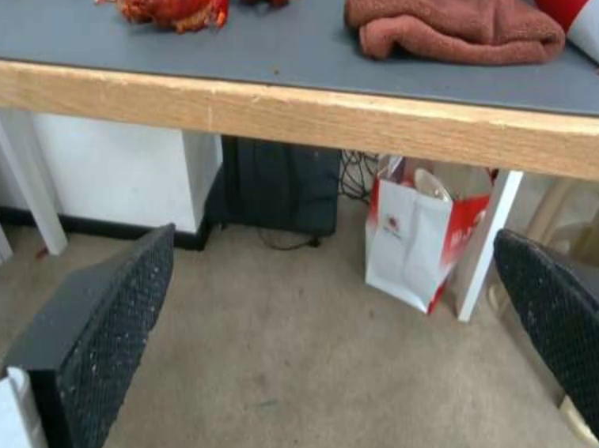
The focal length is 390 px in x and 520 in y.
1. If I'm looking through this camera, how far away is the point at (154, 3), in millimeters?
255
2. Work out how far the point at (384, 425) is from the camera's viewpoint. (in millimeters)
944
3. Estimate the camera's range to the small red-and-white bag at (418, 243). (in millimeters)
1075
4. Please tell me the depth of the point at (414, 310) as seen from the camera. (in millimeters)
1149
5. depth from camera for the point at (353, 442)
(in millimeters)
916
